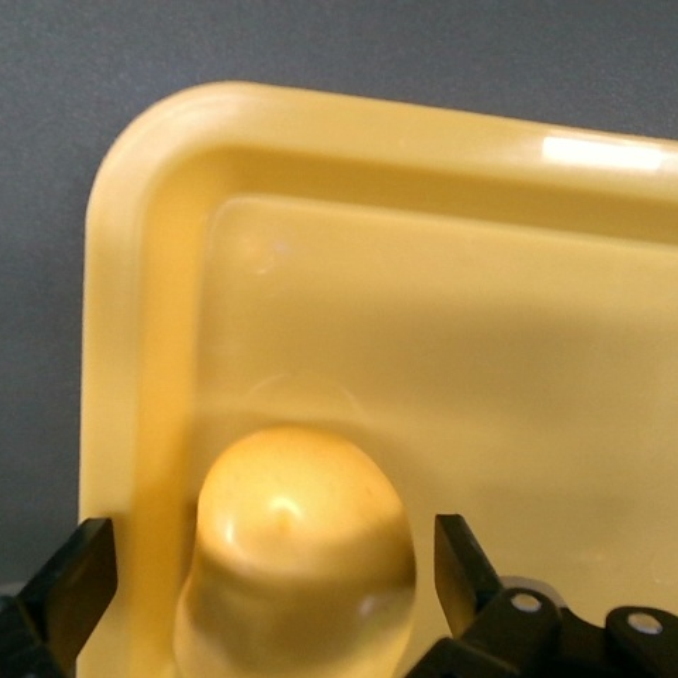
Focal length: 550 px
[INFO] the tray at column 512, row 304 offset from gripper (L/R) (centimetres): right: 7.2
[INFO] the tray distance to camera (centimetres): 16.8
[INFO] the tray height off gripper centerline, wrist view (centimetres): up: 7.4
